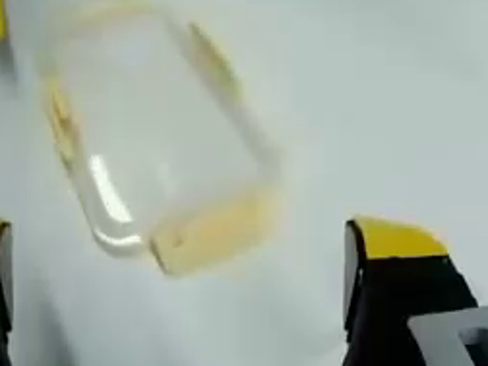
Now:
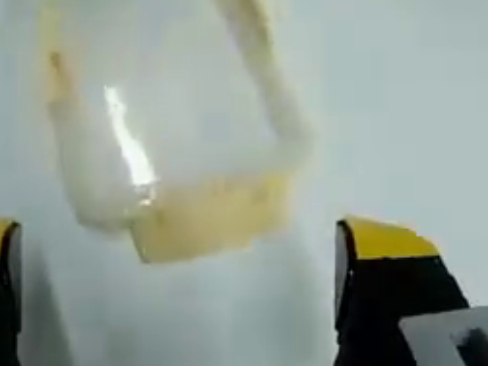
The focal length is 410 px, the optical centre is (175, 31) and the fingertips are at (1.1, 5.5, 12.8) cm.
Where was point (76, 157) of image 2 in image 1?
[94, 198]
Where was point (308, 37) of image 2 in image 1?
[269, 77]
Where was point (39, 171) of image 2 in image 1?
[63, 216]
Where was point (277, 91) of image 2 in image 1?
[248, 124]
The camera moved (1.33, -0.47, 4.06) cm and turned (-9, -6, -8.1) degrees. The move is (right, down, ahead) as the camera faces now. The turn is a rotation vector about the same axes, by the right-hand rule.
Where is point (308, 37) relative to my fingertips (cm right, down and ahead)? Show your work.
Match in image 1: (269, 77)
Lens distortion: small
Corrected for the turn = (269, 77) rotated by (9, 6, 8.1) degrees = (311, 29)
Disparity in y = 29 - 37 = -8 px, too small to triangulate
Estimated depth ≈ 22.7 cm
Right of the camera ≈ 7.7 cm
Down from the camera ≈ 0.3 cm
From the fingertips = (right, down, depth) - fingertips = (7.7, 0.3, 22.7) - (1.1, 5.5, 12.8) = (6.6, -5.2, 9.9) cm
Is that point where the fingertips would close? no
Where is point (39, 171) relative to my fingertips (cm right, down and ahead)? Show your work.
Match in image 1: (63, 216)
Lens distortion: too large to triangulate
Estimated depth ≈ 16.9 cm
Right of the camera ≈ -6.1 cm
Down from the camera ≈ 6.3 cm
From the fingertips = (right, down, depth) - fingertips = (-6.1, 6.3, 16.9) - (1.1, 5.5, 12.8) = (-7.2, 0.8, 4.1) cm
Is that point where the fingertips would close? no
